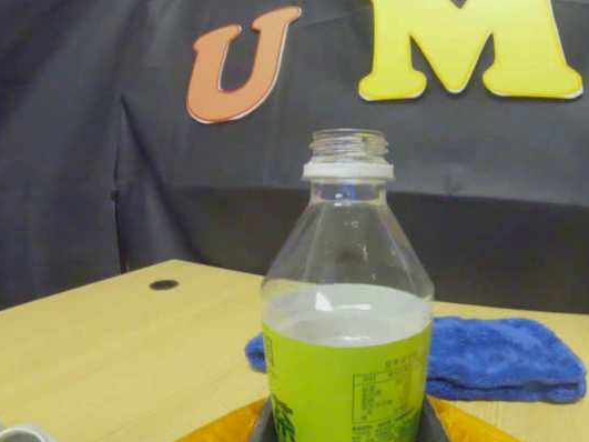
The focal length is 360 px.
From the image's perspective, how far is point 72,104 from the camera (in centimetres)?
89.7

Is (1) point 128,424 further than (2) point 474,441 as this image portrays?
Yes

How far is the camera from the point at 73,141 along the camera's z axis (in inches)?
36.30

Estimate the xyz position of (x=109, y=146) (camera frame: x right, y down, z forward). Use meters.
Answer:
(-0.626, -0.290, 1.048)

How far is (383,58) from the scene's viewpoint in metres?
0.55

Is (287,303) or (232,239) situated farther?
(232,239)

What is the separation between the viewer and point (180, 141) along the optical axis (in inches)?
34.84

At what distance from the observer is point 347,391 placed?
9.3cm

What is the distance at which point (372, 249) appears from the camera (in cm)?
10.5

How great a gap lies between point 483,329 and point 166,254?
83.0 centimetres

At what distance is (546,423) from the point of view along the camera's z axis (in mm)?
192

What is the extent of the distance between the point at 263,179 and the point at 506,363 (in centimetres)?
56.4

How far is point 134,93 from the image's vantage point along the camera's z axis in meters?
1.07

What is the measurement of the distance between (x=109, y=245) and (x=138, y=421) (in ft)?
3.12

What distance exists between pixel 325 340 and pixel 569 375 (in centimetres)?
28.7

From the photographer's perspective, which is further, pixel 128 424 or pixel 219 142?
pixel 219 142

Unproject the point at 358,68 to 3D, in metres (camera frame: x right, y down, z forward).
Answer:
(0.103, -0.312, 0.576)

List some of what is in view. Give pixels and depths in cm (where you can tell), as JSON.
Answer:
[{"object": "water bottle", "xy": [347, 362]}, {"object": "wooden table", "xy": [108, 362], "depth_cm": 34.3}, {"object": "blue cloth", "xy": [507, 357], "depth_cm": 27.2}]
